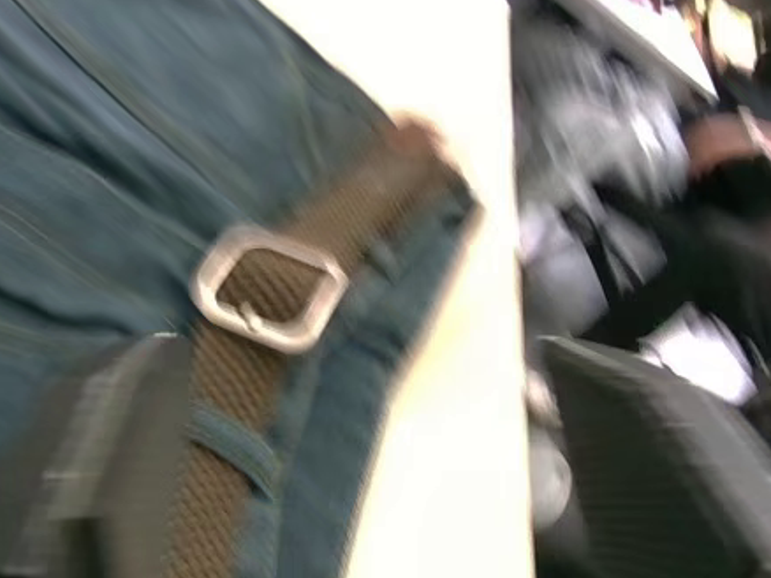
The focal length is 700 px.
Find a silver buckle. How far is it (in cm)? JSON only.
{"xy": [291, 337], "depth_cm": 22.6}
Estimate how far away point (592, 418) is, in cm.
8.6
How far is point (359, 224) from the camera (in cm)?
29.5
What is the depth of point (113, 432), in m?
0.07
